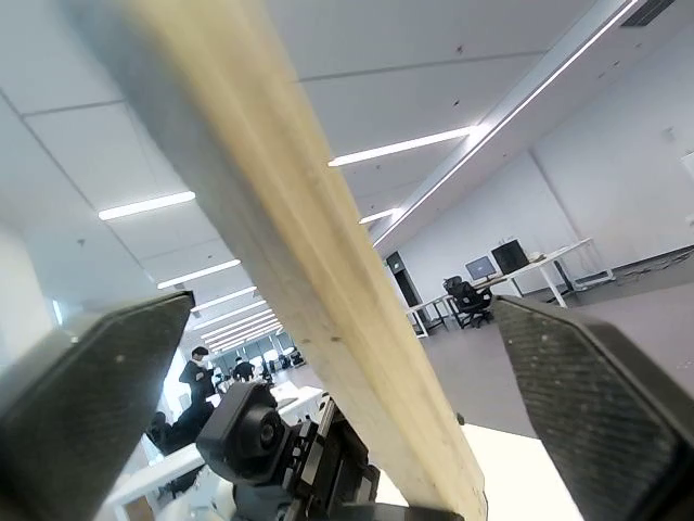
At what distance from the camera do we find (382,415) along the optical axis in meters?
0.117

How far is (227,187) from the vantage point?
0.273 feet

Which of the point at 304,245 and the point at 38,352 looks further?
the point at 304,245

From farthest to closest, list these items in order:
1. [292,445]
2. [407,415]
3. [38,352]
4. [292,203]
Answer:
[292,445] → [407,415] → [292,203] → [38,352]

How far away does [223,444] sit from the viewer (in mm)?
184

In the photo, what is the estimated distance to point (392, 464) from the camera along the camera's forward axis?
0.142 m

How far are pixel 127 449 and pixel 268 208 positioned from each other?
0.065m

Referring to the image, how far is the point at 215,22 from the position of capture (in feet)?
0.269

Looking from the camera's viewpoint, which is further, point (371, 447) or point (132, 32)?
point (371, 447)

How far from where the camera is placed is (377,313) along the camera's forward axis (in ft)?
0.405

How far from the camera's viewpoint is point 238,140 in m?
0.080

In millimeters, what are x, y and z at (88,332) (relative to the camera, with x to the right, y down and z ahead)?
(-52, 11, 66)

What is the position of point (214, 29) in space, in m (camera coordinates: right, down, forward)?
(-0.033, -0.062, 0.081)

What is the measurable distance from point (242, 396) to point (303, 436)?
47 mm

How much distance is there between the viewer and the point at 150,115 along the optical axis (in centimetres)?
7.8

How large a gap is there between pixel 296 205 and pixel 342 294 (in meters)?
0.030

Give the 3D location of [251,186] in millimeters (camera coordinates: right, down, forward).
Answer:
(-23, -23, 82)

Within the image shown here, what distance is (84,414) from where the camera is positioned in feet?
0.213

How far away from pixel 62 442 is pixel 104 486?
18mm

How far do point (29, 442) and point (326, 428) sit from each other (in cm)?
17.8

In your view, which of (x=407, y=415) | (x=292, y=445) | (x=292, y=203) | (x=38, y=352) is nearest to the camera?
(x=38, y=352)

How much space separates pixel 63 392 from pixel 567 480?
0.107 meters

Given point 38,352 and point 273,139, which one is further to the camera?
point 273,139
